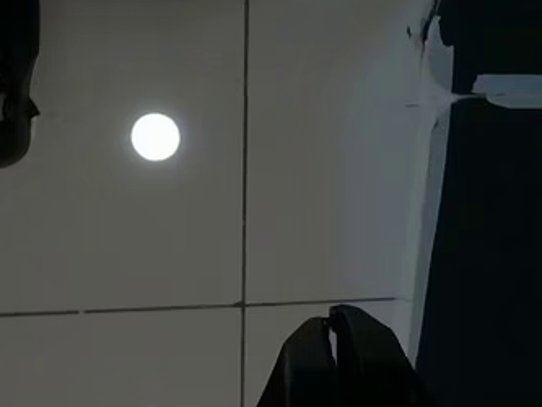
Question: Range to pixel (215, 205)? Measure in centimeters.
Answer: approximately 63.6 cm

Question: Give an estimate of the distance between pixel (100, 332) and pixel (215, 205). Measure in centimeters.
Answer: approximately 17.6 cm

Question: At what distance from the camera does pixel (100, 332) appear? Measure in centimeters.
Answer: approximately 66.3 cm

Question: I'd like to know the distance between pixel (533, 88) and pixel (46, 158). Measure in centimeters.
Answer: approximately 46.4 cm

Question: Of pixel (241, 354) and pixel (46, 158), which one is farther from the camera?
Answer: pixel (241, 354)

Question: Find the distance between pixel (533, 88) and the camera. Measure in centimeters.
Answer: approximately 64.1 cm

